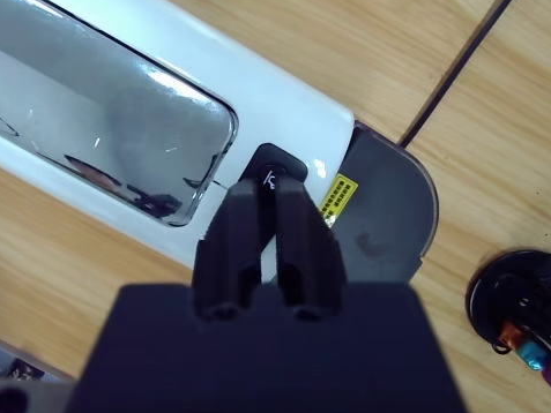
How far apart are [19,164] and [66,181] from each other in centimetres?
2.1

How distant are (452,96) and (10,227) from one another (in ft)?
1.529

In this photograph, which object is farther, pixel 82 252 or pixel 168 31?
pixel 82 252

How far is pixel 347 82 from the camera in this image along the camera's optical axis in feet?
1.079

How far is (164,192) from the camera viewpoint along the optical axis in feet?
0.409

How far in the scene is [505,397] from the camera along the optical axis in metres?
0.397

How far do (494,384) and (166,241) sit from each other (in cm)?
43.3

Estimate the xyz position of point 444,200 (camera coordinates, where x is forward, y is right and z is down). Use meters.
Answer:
(0.351, 0.170, -0.006)

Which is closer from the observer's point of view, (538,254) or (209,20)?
(209,20)

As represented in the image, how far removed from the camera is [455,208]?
0.353 m

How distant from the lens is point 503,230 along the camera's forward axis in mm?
358

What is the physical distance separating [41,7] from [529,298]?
0.453 m

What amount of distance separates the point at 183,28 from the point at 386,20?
25.7 cm

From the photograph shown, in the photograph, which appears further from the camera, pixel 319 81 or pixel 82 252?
pixel 82 252

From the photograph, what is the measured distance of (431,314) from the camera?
37.6 centimetres

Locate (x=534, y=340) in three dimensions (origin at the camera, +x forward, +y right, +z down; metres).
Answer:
(0.311, 0.231, 0.120)

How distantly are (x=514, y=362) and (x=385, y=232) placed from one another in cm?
33.6

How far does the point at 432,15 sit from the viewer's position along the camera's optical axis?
31.7cm

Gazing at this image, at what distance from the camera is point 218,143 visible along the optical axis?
12.0 centimetres

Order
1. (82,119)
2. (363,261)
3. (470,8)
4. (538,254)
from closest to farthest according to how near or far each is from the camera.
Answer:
(82,119), (363,261), (470,8), (538,254)

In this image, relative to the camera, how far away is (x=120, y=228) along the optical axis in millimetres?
140

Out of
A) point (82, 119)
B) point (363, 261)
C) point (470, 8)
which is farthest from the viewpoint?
point (470, 8)

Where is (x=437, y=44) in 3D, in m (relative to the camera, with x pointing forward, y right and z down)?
(0.322, 0.151, -0.152)
